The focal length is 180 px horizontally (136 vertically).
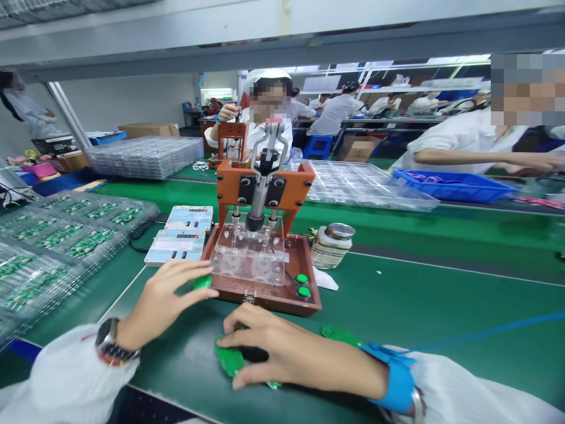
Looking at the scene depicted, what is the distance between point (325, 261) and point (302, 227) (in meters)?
0.163

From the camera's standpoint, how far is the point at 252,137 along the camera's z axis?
108.2 centimetres

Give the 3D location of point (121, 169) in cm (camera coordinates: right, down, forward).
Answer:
(-70.8, -26.4, 64.5)

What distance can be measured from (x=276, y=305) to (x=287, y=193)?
9.51 inches

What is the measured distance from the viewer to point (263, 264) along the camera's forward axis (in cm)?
31.9

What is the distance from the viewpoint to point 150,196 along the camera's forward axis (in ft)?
2.488

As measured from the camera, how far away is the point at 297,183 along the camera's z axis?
254mm

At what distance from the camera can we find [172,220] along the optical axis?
427 millimetres

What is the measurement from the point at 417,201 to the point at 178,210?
0.715 meters

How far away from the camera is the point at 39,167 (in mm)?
497

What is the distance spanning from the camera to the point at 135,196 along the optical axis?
0.750m

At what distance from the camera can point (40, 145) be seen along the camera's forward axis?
0.502 metres

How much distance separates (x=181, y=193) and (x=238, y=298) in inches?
25.99

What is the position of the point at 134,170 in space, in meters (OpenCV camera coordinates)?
(-0.633, -0.247, 0.650)

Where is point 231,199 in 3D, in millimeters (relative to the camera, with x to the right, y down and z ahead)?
(-71, -25, 262)

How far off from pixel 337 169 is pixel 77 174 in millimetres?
1293

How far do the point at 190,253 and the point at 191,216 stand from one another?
0.502ft

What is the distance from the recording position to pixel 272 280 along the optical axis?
29.5 cm
